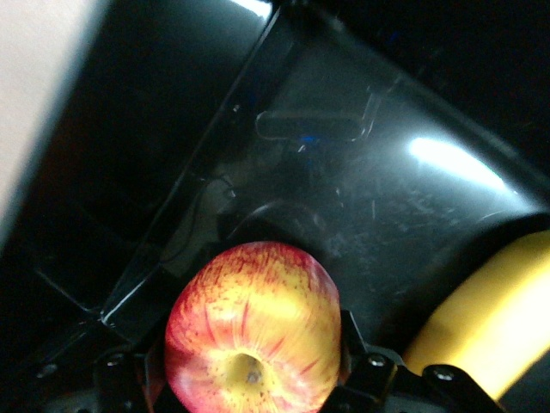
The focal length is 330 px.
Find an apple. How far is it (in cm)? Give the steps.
Location: (253, 337)
Opposite edges: (167, 327), (340, 327)
Apparent size = 340 - 167 = 173 px
True size ≈ 7.1 cm
Depth = focal length * true size / apparent size = 330 * 7.1 / 173 = 13.5 cm
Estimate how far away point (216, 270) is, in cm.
14.0
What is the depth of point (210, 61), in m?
0.136
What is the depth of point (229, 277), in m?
0.134
